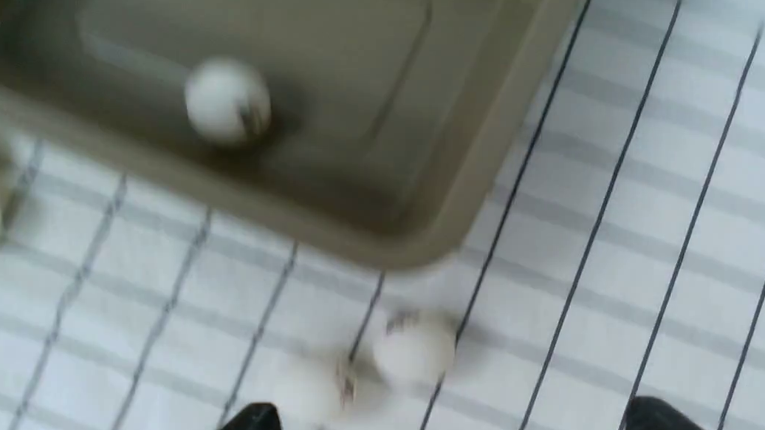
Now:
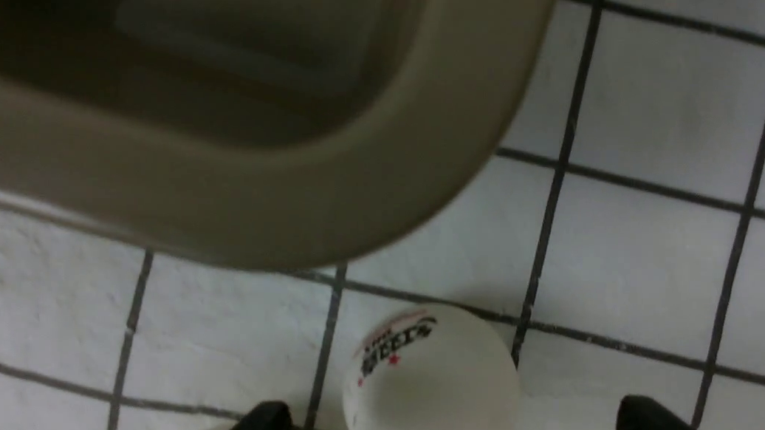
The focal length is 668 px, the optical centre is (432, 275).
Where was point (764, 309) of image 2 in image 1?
[574, 336]
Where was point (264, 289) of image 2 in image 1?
[342, 289]
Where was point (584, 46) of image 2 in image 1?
[508, 203]
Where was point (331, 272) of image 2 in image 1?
[375, 286]
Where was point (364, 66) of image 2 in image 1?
[407, 195]
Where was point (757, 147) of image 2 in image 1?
[580, 261]
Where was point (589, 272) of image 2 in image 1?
[495, 306]
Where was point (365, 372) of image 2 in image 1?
[389, 327]
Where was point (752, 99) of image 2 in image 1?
[580, 239]
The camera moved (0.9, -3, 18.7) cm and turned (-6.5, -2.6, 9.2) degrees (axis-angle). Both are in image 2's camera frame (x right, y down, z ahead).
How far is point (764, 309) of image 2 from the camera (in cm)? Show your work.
In image 1: (574, 336)
Lens distortion: small
Corrected for the turn = (574, 336) rotated by (6.5, 2.6, -9.2) degrees = (608, 234)
Disparity in x = 608 − 764 = -156 px
Pixels from centre = 608 − 432 = 176 px
Depth = (focal length × move right − pixels from centre × move ahead) / disparity = (668 × 0.9 − 176 × 18.7) / (-156) = (601.2 − 3291.2) / (-156) = -2690 / (-156) = 17.2 cm
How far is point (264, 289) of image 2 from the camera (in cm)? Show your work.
In image 1: (342, 289)
Lens distortion: small
Corrected for the turn = (342, 289) rotated by (6.5, 2.6, -9.2) degrees = (370, 225)
Disparity in x = 370 − 264 = 106 px
Pixels from centre = 370 − 432 = -62 px
Depth = (focal length × move right − pixels from centre × move ahead) / disparity = (668 × 0.9 − (-62) × 18.7) / 106 = (601.2 − (-1159.4)) / 106 = 1760.6 / 106 = 16.6 cm
